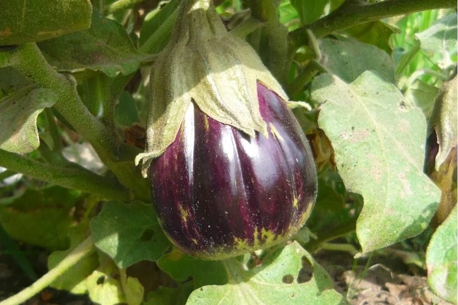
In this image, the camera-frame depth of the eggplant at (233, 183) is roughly 29.5 cm.
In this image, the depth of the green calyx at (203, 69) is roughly 30.1 cm.
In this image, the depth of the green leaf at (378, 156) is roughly 30.7 cm.
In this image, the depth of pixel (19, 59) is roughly 28.8 cm.
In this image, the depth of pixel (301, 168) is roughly 30.4 cm.
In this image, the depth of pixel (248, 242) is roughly 30.1 cm.
